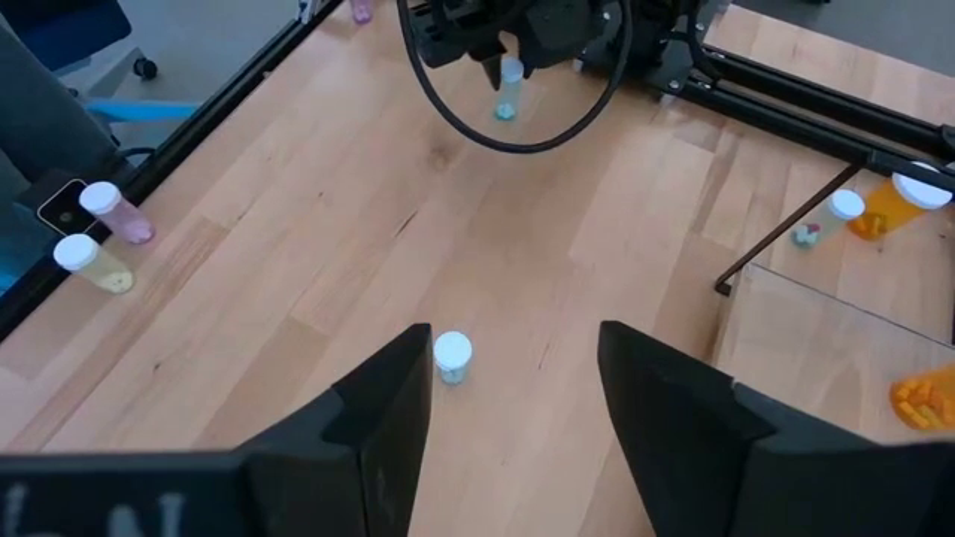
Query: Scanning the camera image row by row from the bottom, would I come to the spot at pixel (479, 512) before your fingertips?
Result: Yes
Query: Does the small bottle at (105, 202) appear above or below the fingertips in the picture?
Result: Above
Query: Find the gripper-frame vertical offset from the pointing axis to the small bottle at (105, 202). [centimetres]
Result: Down by 3.3 centimetres
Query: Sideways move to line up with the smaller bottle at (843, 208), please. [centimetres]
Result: Right by 30.3 centimetres
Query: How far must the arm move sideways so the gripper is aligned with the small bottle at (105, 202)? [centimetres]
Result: Left by 30.9 centimetres
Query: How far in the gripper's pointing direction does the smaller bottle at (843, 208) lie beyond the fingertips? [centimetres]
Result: 30.2 centimetres
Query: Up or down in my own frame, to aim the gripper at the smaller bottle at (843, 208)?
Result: Down
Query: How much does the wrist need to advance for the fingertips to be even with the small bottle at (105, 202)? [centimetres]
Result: 27.7 centimetres
